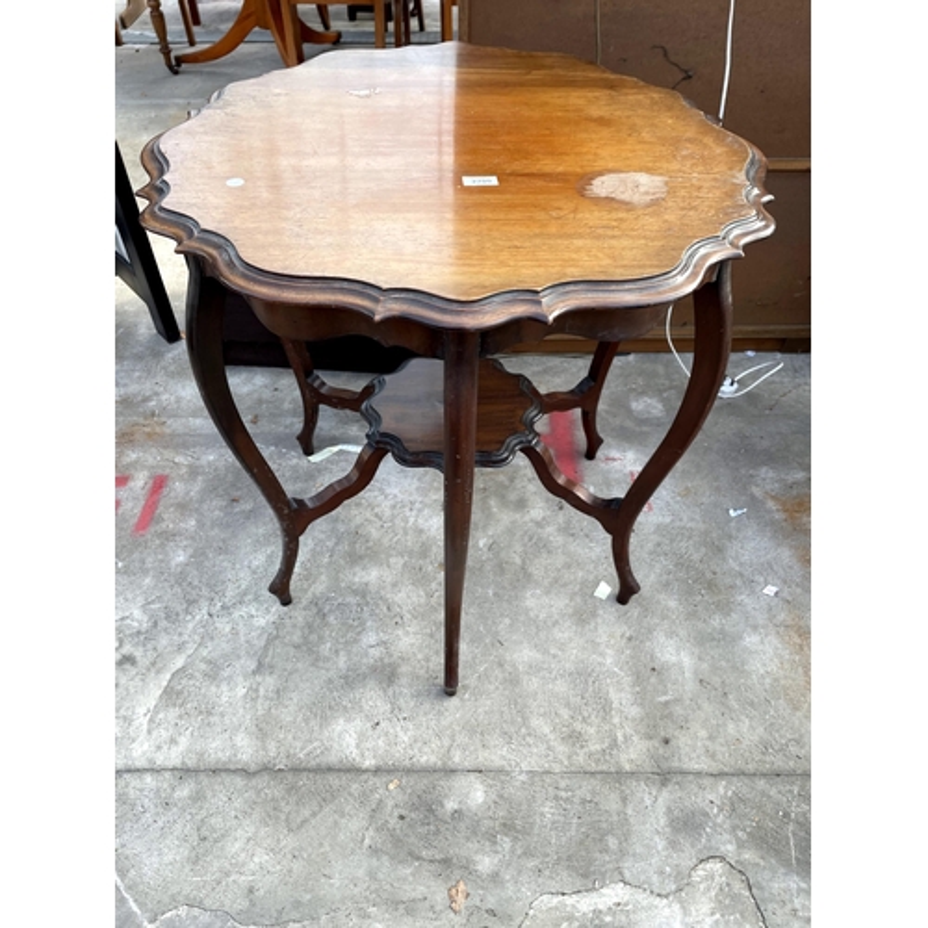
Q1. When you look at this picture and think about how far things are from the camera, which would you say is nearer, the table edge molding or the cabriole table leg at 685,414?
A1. Closer: the table edge molding

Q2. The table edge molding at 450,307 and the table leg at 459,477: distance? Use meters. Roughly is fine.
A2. Looks like 0.3 m.

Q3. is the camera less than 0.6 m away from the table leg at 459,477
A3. No.

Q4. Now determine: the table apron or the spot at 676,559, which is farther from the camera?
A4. The spot at 676,559 is farther.

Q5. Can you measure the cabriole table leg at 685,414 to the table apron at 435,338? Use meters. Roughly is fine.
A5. Around 0.4 m.

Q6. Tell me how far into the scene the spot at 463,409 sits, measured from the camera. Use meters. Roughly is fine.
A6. 1.3 m.

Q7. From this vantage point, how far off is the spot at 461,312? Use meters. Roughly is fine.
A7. It's about 1.2 m away.

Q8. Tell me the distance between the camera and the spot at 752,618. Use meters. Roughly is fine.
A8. About 1.8 m from the camera.

